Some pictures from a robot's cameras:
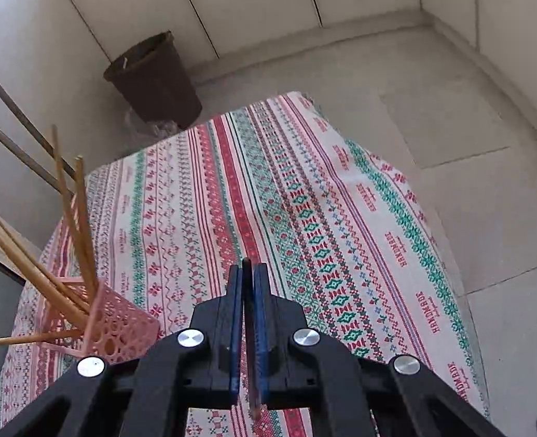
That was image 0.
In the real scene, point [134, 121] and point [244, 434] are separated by 39 inches, point to point.
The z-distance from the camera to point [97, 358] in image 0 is 3 inches.
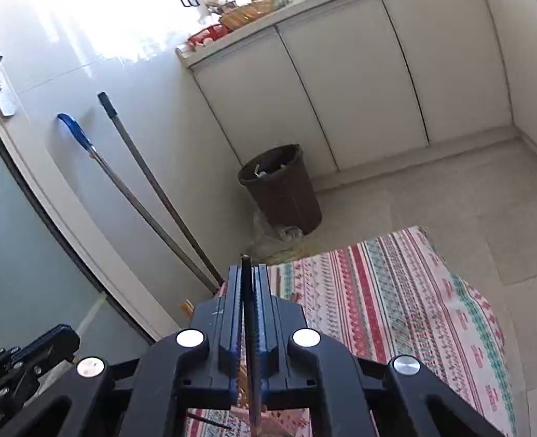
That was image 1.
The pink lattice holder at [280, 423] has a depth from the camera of 14 inches.
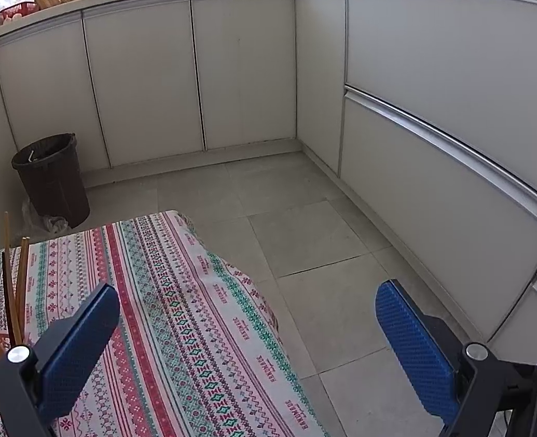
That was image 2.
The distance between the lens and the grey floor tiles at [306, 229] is 40 inches.
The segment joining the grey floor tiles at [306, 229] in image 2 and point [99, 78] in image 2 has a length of 36 inches.
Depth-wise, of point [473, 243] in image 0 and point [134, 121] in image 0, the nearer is point [473, 243] in image 0.
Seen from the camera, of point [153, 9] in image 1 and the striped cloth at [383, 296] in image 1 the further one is point [153, 9] in image 1.
